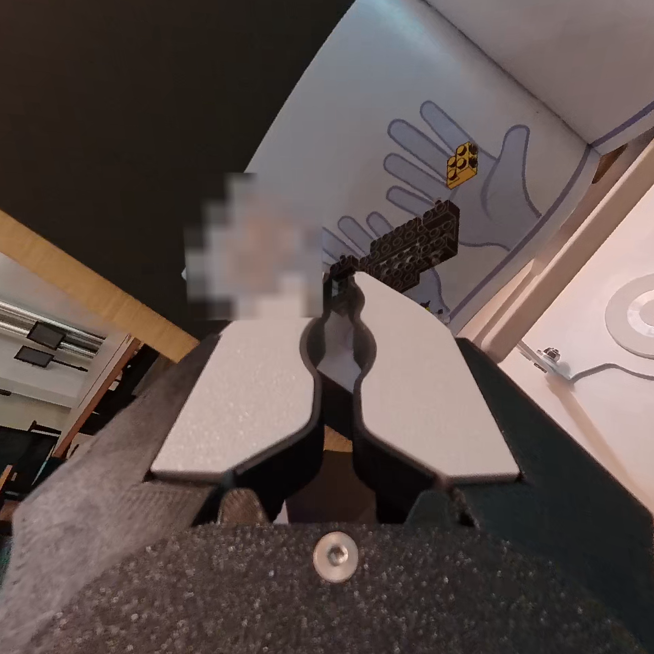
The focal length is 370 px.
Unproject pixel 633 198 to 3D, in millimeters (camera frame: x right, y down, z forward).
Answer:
(108, -45, 121)

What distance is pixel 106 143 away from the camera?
0.13 meters

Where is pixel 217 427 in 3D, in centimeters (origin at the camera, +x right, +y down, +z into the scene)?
(-2.1, 1.9, 7.3)

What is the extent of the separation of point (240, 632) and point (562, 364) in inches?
11.52

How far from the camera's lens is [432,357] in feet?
0.29

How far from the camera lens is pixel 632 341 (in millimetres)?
237

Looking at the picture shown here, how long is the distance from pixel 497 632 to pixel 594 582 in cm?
1.8

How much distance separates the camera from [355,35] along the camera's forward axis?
11.9 cm

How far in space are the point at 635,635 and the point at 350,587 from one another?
3.6 centimetres

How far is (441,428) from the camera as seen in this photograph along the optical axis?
7.2 cm

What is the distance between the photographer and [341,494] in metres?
0.40

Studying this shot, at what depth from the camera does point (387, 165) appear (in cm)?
13.0

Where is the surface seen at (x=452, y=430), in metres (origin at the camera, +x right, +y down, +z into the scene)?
(0.024, 0.020, 0.071)

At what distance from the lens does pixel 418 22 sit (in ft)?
0.39

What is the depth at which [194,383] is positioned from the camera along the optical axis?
0.270ft

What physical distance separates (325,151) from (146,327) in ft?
0.33
